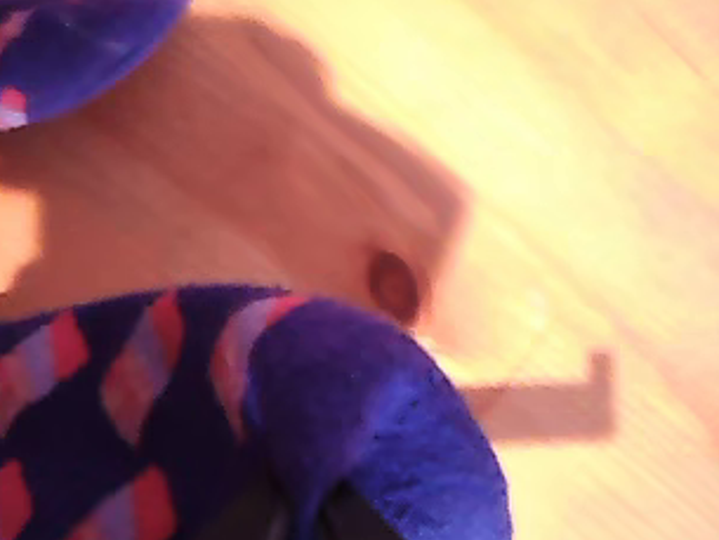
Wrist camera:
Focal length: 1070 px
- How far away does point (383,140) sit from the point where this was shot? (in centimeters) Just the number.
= 25
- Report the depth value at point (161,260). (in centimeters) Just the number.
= 24
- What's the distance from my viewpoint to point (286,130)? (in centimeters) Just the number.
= 25
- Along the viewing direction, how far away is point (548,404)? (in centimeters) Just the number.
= 25
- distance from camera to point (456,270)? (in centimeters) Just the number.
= 25
